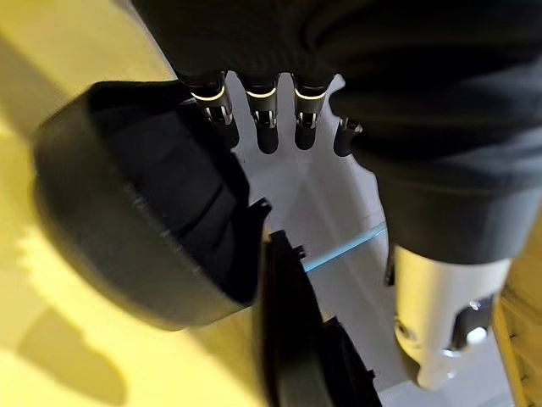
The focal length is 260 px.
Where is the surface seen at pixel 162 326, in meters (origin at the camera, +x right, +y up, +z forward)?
(-0.058, -0.055, 0.135)

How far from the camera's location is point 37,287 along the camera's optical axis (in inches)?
3.79

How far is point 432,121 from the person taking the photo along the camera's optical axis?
5.1 cm

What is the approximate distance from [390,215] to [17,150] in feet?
0.51

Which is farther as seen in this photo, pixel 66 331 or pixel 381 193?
pixel 66 331

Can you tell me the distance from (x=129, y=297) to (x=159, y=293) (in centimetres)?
1.3

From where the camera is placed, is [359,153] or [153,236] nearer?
[359,153]

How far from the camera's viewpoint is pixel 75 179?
108mm

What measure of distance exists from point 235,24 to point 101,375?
126 mm

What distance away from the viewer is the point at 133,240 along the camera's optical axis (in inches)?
4.36

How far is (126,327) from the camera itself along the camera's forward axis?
12.0 centimetres

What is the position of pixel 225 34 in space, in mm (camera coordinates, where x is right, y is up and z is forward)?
(-13, 48, 69)

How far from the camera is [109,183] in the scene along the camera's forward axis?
0.11 metres

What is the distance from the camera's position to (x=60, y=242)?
0.11 m

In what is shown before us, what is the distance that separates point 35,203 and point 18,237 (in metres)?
0.02

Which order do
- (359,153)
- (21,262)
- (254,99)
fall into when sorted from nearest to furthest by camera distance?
(359,153) < (21,262) < (254,99)

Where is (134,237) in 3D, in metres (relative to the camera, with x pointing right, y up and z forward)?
(-0.059, -0.008, 0.110)

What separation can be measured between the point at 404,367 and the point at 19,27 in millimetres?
272

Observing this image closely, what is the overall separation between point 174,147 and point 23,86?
0.09 metres

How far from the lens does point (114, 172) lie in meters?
0.11

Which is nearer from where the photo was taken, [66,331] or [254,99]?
[66,331]

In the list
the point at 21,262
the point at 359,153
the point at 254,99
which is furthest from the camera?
the point at 254,99

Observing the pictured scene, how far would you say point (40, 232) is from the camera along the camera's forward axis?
10.7 cm
